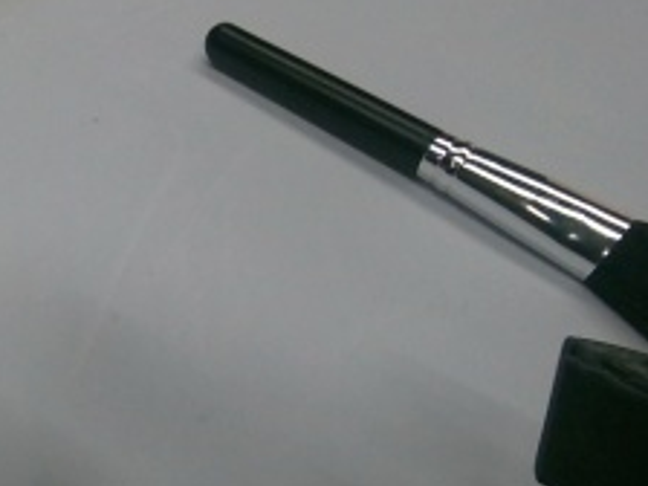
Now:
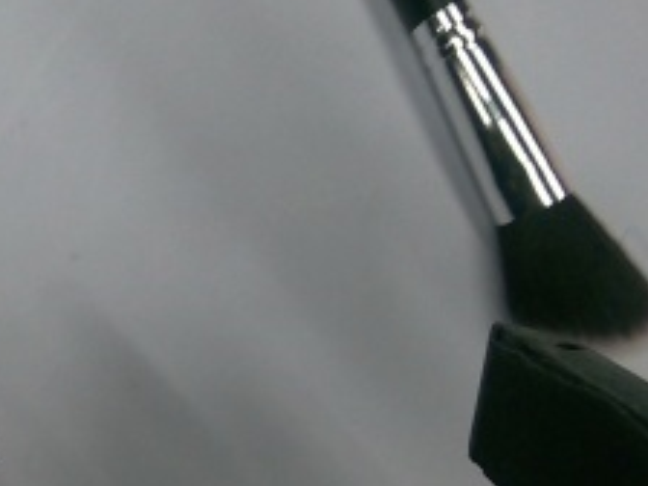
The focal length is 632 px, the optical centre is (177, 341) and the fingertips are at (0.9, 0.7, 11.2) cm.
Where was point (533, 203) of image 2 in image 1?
[604, 243]
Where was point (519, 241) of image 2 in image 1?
[612, 282]
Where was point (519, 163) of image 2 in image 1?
[570, 218]
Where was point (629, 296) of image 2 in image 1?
out of view
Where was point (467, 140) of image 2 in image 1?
[511, 224]
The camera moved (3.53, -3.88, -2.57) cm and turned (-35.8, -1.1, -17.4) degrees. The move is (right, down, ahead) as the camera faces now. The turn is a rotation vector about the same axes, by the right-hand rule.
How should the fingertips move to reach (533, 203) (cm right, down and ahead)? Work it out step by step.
Same point in image 1: (604, 243)
Lens distortion: small
Without the rotation = (604, 243) rotated by (35.8, 1.1, 17.4) degrees = (829, -67)
Parallax in x = 829 − 533 = 296 px
Pixels from centre = 829 − 177 = 652 px
Depth = (focal length × move right − pixels from centre × move ahead) / parallax = (632 × 3.53 − 652 × (-2.57)) / 296 = (2230.96 − (-1675.64)) / 296 = 3906.6 / 296 = 13.2 cm
Right of the camera = (x − centre x) × depth / focal length = (533 − 177) × 13.2 / 632 = 7.4 cm
Down from the camera = (y − centre y) × depth / focal length = (203 − 341) × 13.2 / 632 = -2.9 cm
From the fingertips = (right, down, depth) − fingertips = (7.4, -2.9, 13.2) − (0.9, 0.7, 11.2) = (6.5, -3.6, 2.0) cm
Is that point where the fingertips would close? no
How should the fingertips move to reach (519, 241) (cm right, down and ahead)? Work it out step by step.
Same point in image 1: (612, 282)
Lens distortion: small
Without the rotation = (612, 282) rotated by (35.8, 1.1, 17.4) degrees = (796, -9)
Parallax in x = 796 − 519 = 277 px
Pixels from centre = 796 − 177 = 619 px
Depth = (focal length × move right − pixels from centre × move ahead) / parallax = (632 × 3.53 − 619 × (-2.57)) / 277 = (2230.96 − (-1590.83)) / 277 = 3821.79 / 277 = 13.8 cm
Right of the camera = (x − centre x) × depth / focal length = (519 − 177) × 13.8 / 632 = 7.5 cm
Down from the camera = (y − centre y) × depth / focal length = (241 − 341) × 13.8 / 632 = -2.2 cm
From the fingertips = (right, down, depth) − fingertips = (7.5, -2.2, 13.8) − (0.9, 0.7, 11.2) = (6.6, -2.9, 2.6) cm
Is that point where the fingertips would close? no
